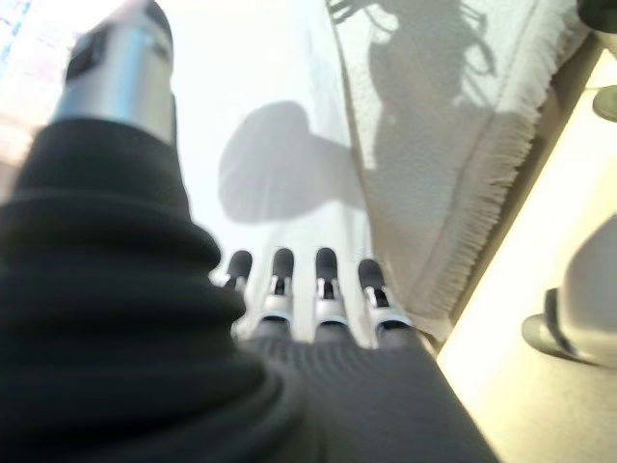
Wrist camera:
- Tell me if the pale fringed blanket at (x=462, y=146) is beyond 200 mm from the camera. Answer in JSON.
- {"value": true}
- How far away does point (x=487, y=265) sit from the point where this was shot? Use millimetres. Roughly is fine. Answer in JSON.
- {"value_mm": 429}
- For point (x=549, y=281) and point (x=505, y=31), which is farther from the camera? Answer in JSON.
- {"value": "point (x=549, y=281)"}
- Measure how far the pale fringed blanket at (x=462, y=146) and point (x=549, y=281) are from each other. Use millimetres. Roughly is fine. Answer in JSON.
- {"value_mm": 249}
- Point (x=409, y=177) and point (x=523, y=299): which of them is farther from the lens? Answer in JSON.
- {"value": "point (x=523, y=299)"}
